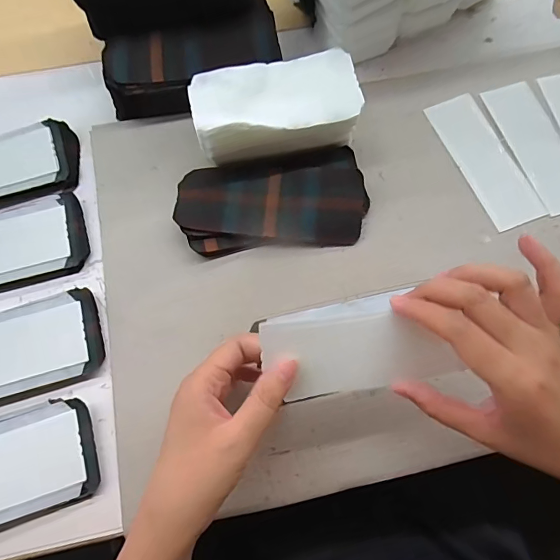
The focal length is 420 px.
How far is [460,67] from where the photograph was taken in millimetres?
444

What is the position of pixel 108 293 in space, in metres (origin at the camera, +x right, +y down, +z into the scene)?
(-0.149, 0.012, 0.362)

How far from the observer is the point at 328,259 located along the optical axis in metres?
0.371

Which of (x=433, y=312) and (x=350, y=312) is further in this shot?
(x=350, y=312)

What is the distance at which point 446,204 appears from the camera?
1.288 feet

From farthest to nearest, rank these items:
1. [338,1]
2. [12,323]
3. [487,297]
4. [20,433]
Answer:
[338,1], [12,323], [20,433], [487,297]

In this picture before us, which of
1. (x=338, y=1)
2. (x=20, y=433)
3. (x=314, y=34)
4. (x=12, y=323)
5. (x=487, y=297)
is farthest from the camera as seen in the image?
(x=314, y=34)

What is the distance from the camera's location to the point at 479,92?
1.405ft

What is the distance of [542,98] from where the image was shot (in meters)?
0.422

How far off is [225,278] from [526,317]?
23.1 cm

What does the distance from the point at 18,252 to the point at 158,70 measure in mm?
211

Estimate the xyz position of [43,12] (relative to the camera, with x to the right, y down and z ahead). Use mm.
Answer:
(-280, -316, 495)

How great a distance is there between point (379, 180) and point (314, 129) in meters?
0.082

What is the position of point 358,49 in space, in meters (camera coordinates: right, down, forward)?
(0.081, -0.239, 0.435)

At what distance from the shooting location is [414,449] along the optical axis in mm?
314

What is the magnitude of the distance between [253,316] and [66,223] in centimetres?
19.0

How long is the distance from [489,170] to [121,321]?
0.363 m

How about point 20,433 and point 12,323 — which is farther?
point 12,323

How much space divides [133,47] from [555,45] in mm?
437

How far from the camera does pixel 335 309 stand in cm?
35.5

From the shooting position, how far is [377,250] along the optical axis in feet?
1.234

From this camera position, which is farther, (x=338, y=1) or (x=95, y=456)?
(x=338, y=1)

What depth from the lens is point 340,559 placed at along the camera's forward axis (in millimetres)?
363
